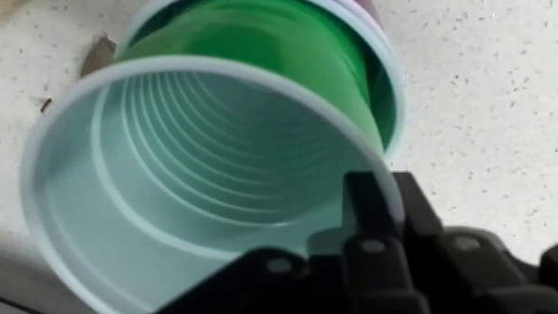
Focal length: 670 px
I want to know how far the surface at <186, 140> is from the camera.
21.2 cm.

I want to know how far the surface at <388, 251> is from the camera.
12.7 cm.

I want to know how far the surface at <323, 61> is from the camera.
14.9 cm.

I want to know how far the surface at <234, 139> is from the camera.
22.0 cm.

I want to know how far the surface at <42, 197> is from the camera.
16.3 cm.

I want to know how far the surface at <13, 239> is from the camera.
48.2 cm.

